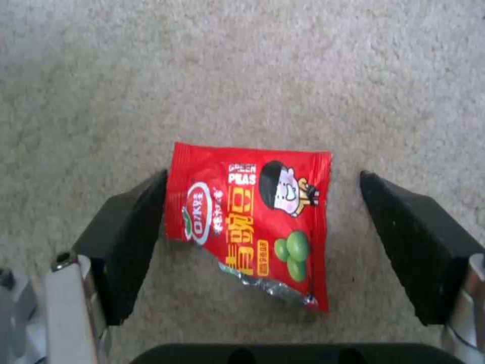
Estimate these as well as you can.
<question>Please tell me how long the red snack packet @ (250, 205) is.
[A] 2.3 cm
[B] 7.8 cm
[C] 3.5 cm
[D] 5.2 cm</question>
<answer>B</answer>
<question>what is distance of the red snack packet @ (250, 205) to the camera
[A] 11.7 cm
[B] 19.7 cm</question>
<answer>A</answer>
